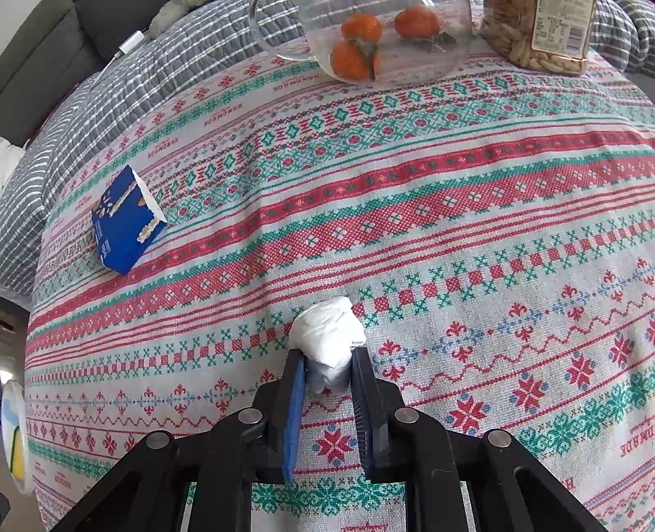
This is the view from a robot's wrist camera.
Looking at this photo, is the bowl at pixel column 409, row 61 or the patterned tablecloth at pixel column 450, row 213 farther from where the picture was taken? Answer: the bowl
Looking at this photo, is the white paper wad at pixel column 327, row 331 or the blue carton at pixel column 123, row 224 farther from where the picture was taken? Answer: the blue carton
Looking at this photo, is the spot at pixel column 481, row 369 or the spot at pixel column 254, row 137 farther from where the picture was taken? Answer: the spot at pixel column 254, row 137
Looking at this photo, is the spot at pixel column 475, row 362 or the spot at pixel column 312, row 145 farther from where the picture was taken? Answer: the spot at pixel column 312, row 145
